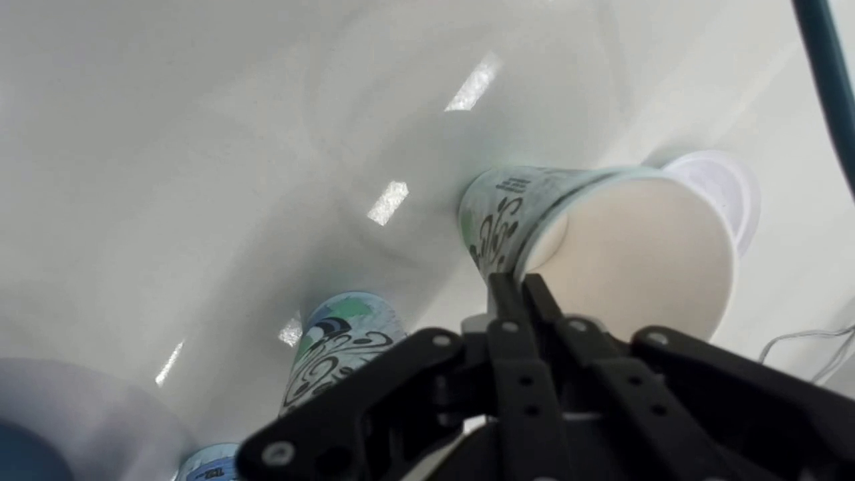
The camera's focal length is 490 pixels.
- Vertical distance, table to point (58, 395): 0 mm.
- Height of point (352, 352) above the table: 75 mm.
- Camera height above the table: 262 mm.
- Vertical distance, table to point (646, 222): 91 mm.
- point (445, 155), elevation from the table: 0 mm.
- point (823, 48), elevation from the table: 126 mm.
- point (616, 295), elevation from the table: 86 mm.
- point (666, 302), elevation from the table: 107 mm.
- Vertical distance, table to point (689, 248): 110 mm.
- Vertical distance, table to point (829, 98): 130 mm.
